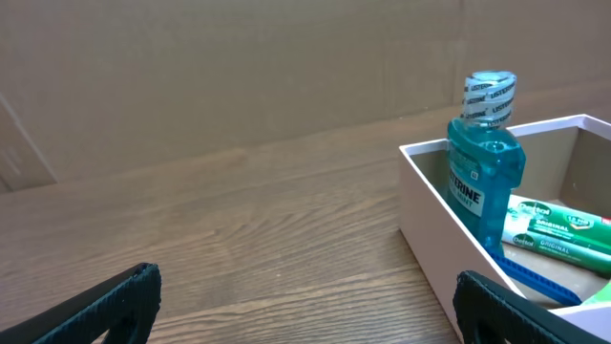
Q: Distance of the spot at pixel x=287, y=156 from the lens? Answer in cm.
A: Roughly 55.0 centimeters
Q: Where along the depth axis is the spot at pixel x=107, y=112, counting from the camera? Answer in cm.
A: Roughly 54.7 centimeters
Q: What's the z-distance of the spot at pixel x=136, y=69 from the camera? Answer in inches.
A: Roughly 20.4 inches
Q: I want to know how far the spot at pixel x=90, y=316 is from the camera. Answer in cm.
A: Roughly 6.6 centimeters
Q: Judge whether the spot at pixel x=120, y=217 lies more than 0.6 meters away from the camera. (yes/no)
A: No
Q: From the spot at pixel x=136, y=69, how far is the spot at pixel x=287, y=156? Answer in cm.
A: Roughly 29.3 centimeters
